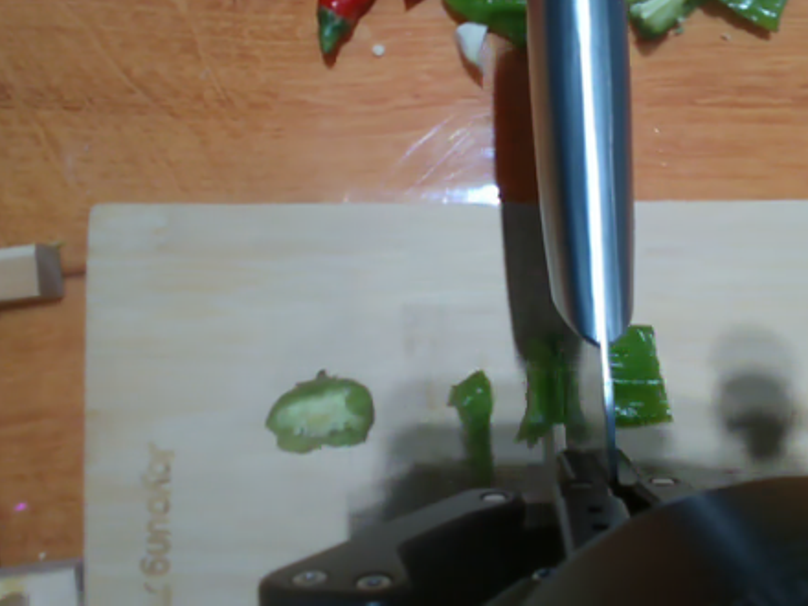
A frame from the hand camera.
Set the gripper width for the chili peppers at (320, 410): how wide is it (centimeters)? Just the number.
2.4

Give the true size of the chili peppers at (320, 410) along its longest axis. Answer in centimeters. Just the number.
3.7

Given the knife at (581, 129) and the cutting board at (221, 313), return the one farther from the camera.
cutting board

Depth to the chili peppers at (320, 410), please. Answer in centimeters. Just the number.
29.2

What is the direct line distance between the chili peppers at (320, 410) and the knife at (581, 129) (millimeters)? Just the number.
153

